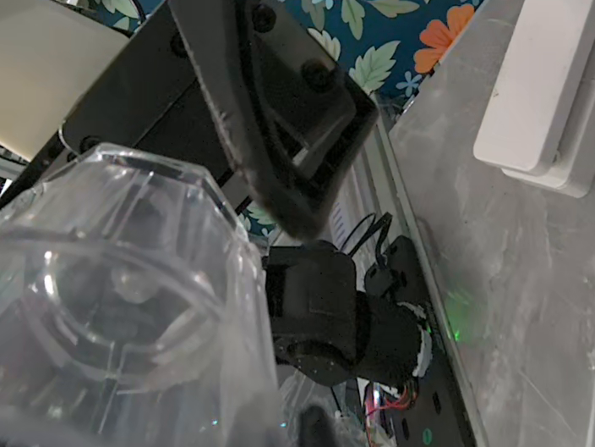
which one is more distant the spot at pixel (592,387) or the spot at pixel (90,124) the spot at pixel (592,387)
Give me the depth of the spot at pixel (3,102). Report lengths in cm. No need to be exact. approximately 17 centimeters
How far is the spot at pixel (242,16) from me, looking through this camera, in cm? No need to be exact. approximately 13 centimeters
